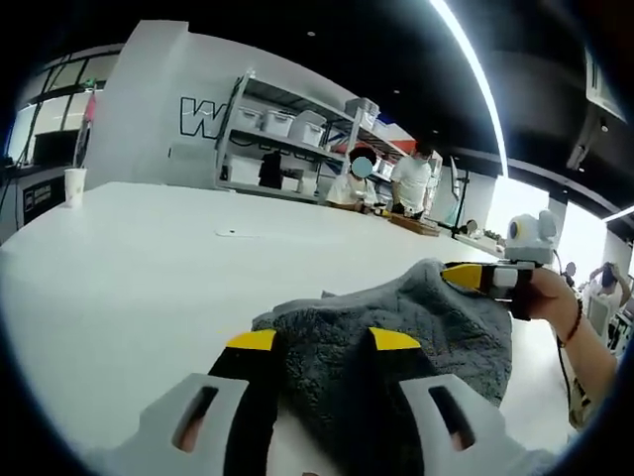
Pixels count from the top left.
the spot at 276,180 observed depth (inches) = 93.2
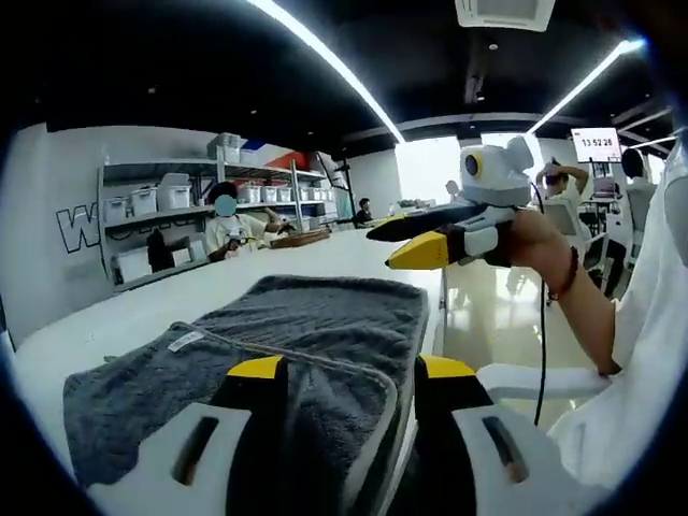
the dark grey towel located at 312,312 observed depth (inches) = 12.0
